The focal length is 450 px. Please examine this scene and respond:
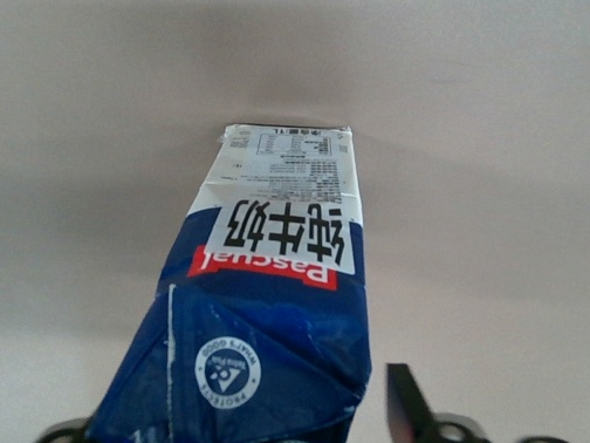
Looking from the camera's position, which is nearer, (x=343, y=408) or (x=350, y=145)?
(x=343, y=408)

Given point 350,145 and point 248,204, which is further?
point 350,145

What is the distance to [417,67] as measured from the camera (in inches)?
9.62

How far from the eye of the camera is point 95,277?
0.33 meters

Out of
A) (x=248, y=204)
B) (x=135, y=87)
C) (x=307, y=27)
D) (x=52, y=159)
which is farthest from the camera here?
(x=52, y=159)

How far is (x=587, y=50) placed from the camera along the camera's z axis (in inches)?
9.26

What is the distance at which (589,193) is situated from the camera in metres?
0.27

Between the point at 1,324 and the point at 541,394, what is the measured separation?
42.8 centimetres

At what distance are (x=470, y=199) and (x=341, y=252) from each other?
16.8 centimetres

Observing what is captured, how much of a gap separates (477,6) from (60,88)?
0.770 ft

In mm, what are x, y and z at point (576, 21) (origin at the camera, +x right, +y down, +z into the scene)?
(146, -104, 229)

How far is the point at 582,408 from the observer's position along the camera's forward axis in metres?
0.36

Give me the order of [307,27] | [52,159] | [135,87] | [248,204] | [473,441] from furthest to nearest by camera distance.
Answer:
[52,159]
[135,87]
[307,27]
[248,204]
[473,441]

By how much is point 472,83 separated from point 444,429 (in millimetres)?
197

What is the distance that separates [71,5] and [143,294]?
19.2 centimetres

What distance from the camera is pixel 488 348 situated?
13.33 inches

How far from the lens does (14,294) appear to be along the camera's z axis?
1.107ft

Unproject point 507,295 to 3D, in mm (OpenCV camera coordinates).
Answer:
(148, 52, 314)

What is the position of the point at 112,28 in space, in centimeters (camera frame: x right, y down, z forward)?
(-9.9, -10.5, 24.3)

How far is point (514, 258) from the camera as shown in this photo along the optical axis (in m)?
0.30

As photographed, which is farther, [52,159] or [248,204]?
[52,159]

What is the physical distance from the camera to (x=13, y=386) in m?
0.39

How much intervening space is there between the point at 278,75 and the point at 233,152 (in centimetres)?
5.8
